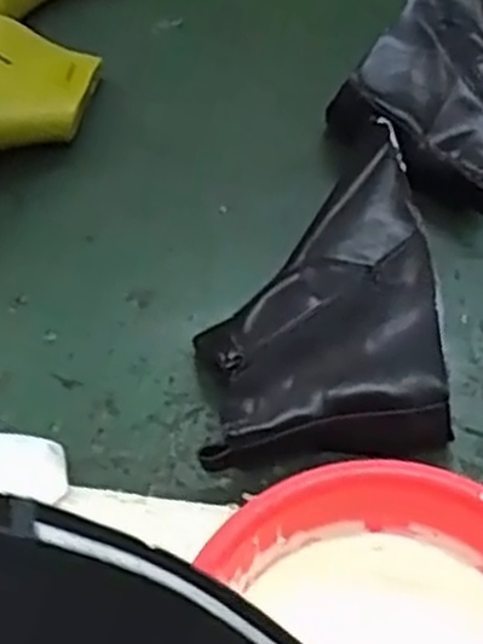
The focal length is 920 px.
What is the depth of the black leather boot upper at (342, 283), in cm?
57.8
